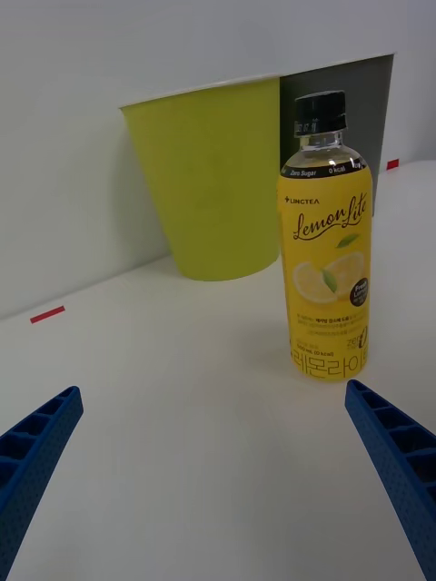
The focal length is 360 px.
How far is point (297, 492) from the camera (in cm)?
21.0
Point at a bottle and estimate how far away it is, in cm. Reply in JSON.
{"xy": [324, 202], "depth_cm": 21.8}
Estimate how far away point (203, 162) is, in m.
0.404
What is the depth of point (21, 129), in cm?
43.9
